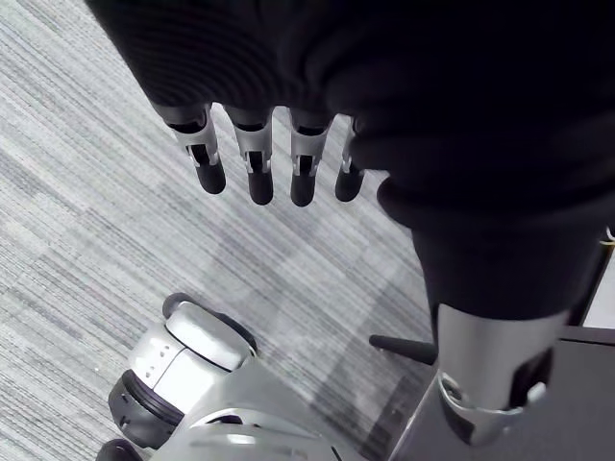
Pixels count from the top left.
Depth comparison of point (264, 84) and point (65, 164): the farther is point (65, 164).
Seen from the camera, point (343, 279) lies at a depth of 64 centimetres.
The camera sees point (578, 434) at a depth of 22 centimetres.
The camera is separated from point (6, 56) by 53 centimetres.
